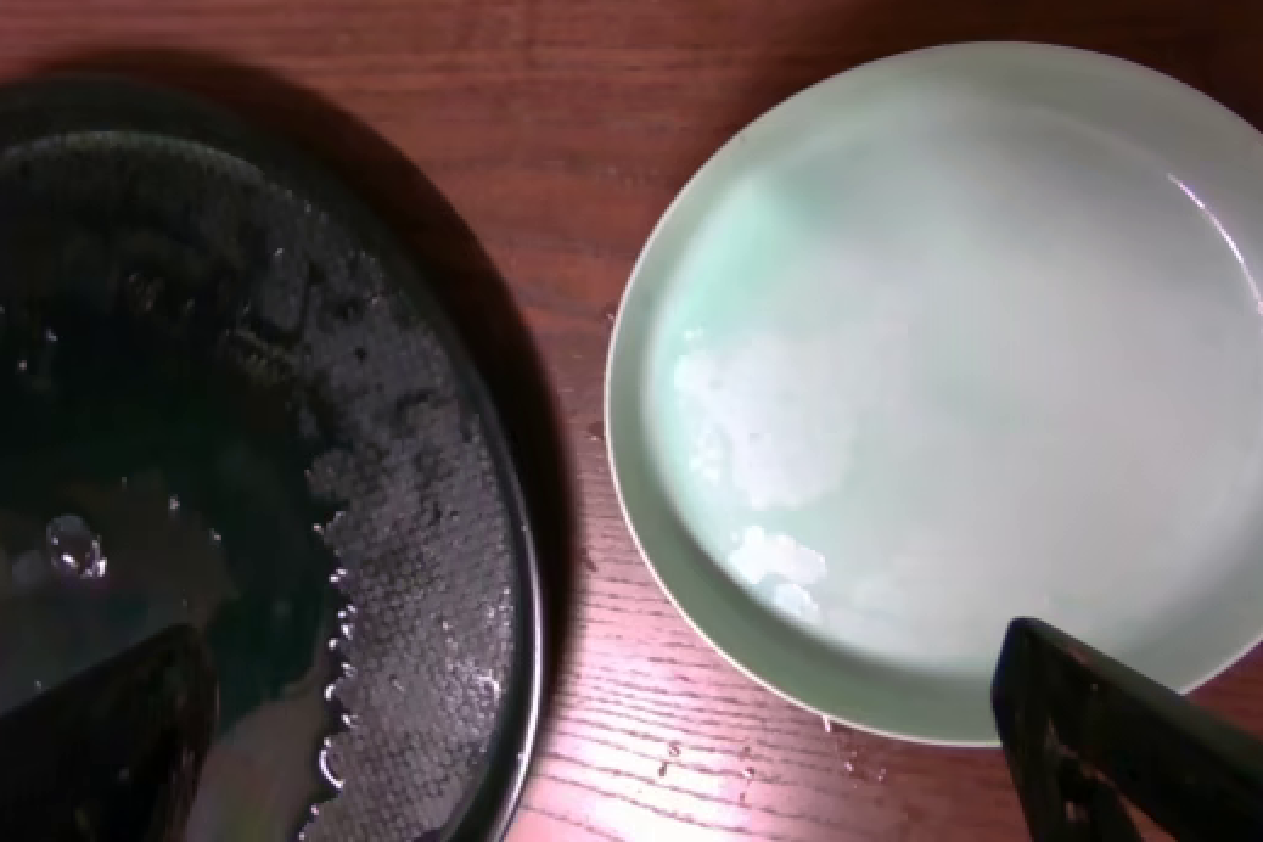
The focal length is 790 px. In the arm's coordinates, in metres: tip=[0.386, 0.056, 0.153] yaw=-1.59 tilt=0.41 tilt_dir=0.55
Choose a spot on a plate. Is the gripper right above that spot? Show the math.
Plate: pixel (994, 339)
Spot straight below the gripper: (704, 470)
Offset right in the picture ≈ 0.081 m
Offset up in the picture ≈ 0.042 m
Picture right, in the arm's axes = (cos(yaw), sin(yaw)) = (cos(-1.59), sin(-1.59)) = (-0.019, -1.000)
Picture up, in the arm's axes = (-sin(yaw), cos(yaw)) = (1.000, -0.019)
Move = offset right × picture right + offset up × picture up = 0.081 × (-0.019, -1.000) + 0.042 × (1.000, -0.019) = (0.040, -0.082) m
Target = tip + move = (0.386, 0.056) + (0.040, -0.082) = (0.426, -0.026) m
Length of the move = √(0.040² + (-0.082)²) = 0.091 m
Lined up (within 0.02 m)? 0.091 ≥ 0.02, so no
